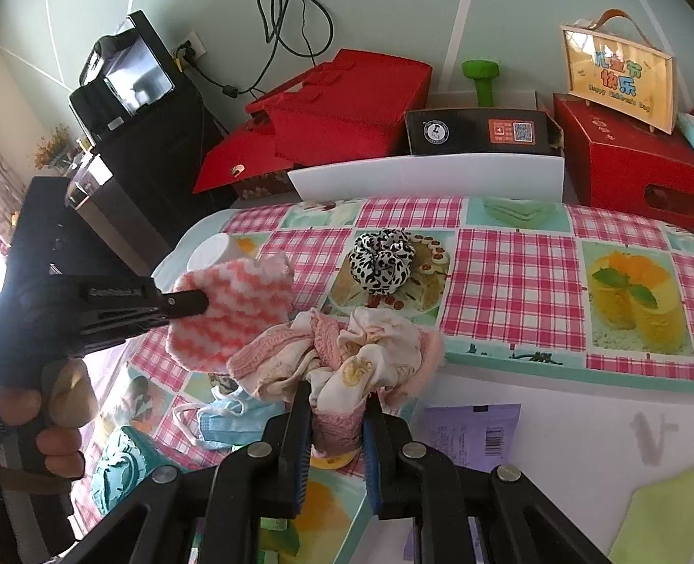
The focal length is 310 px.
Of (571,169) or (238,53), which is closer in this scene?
(571,169)

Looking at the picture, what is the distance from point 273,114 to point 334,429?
0.450 m

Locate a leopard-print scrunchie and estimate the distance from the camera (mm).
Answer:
(378, 260), 255 mm

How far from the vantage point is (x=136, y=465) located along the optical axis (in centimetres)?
14.0

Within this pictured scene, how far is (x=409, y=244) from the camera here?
0.894ft

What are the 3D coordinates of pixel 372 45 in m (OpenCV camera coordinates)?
(0.060, -0.492, 0.507)

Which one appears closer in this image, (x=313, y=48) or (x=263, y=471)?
(x=263, y=471)

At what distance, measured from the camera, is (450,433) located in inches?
6.44

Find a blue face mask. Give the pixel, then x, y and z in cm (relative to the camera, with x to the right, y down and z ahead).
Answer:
[230,418], at (-9.0, 10.5, 21.4)

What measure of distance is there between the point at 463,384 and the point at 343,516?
0.400 feet

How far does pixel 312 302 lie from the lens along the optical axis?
0.309 meters

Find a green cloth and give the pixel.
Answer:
(671,523)

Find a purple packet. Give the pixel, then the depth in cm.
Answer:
(468, 437), 15.6 cm

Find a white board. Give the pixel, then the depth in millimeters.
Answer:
(427, 173), 375 millimeters

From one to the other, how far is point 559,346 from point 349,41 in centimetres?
65.9

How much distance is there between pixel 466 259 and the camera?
274mm

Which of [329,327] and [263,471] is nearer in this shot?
[263,471]

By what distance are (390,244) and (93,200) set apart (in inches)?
35.33

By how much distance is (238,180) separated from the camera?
55.6cm

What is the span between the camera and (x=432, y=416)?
17.5 centimetres

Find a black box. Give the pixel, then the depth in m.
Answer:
(479, 130), 0.317 m

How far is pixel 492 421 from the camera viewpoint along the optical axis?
0.157m

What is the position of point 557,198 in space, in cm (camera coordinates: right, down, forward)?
(25.8, -10.8, 30.9)
